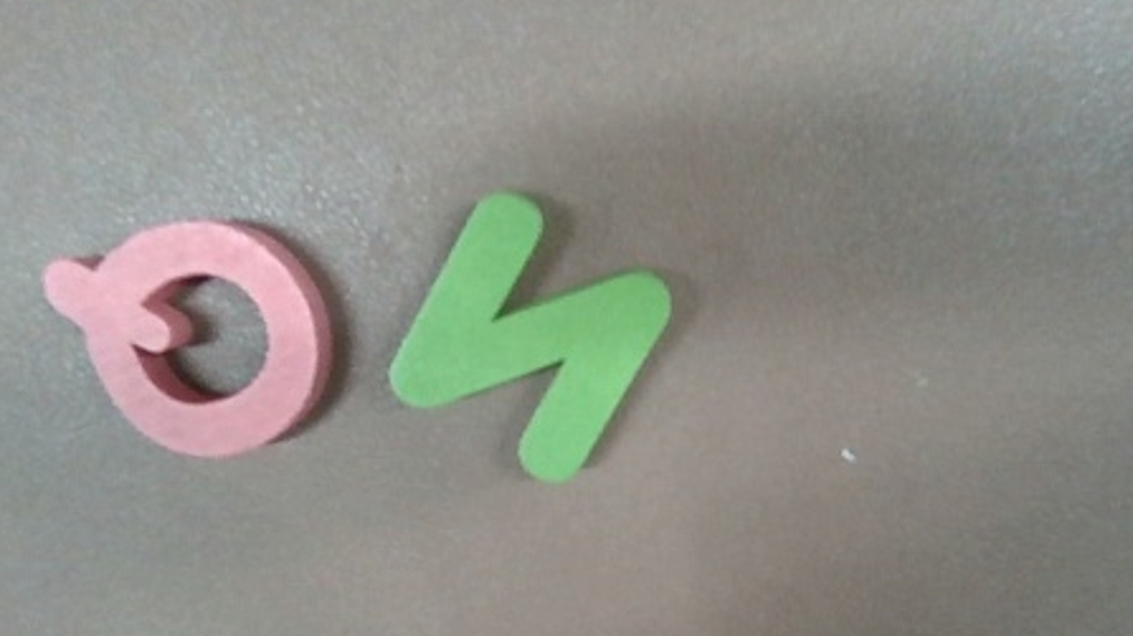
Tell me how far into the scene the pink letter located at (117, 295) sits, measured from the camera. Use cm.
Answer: 13 centimeters from the camera.
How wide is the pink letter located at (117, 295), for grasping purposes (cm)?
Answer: Just about 3 centimeters.
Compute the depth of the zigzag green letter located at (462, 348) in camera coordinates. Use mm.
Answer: 133 millimeters or so.
